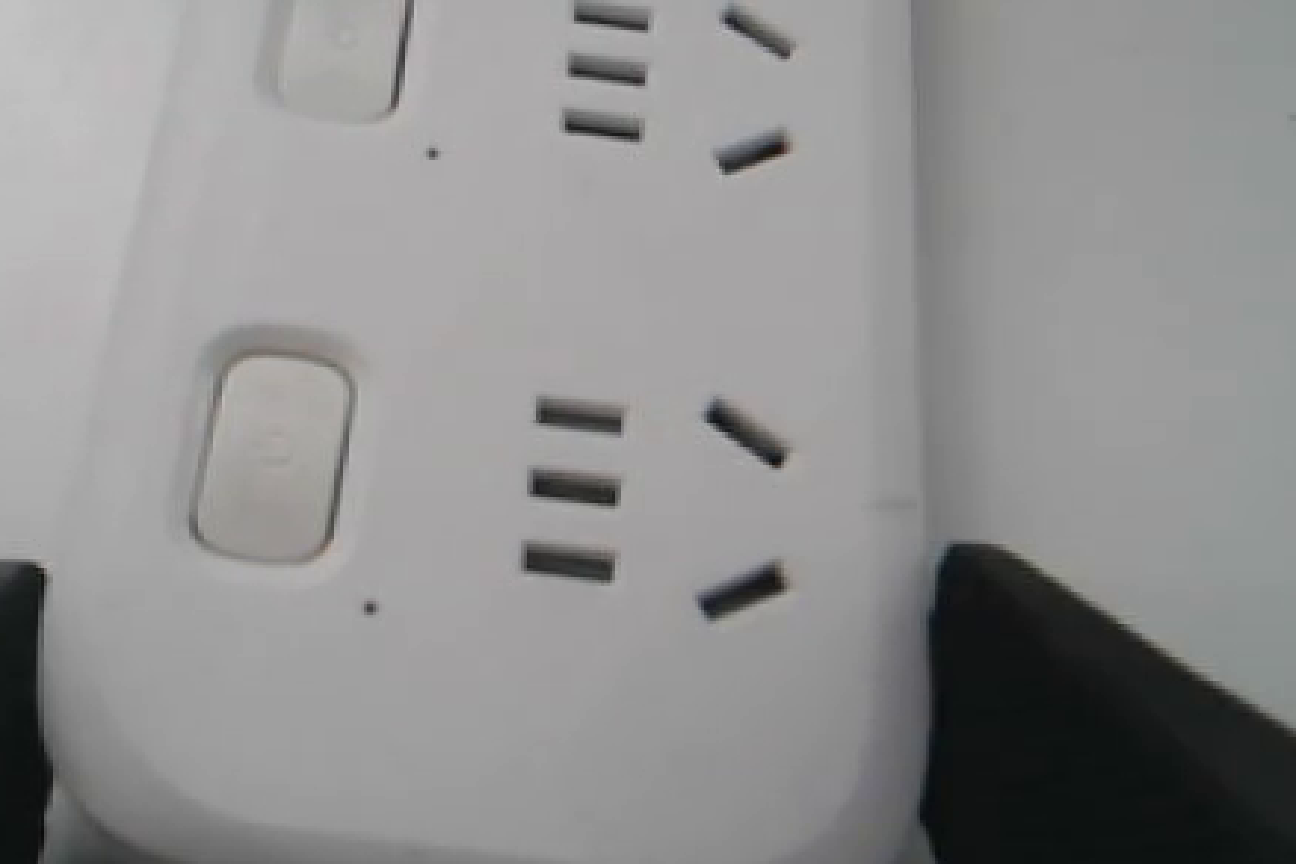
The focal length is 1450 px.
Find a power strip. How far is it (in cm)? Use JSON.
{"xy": [489, 590], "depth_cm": 11.3}
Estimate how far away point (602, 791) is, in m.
0.107
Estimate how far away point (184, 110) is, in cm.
13.1
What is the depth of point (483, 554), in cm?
11.4
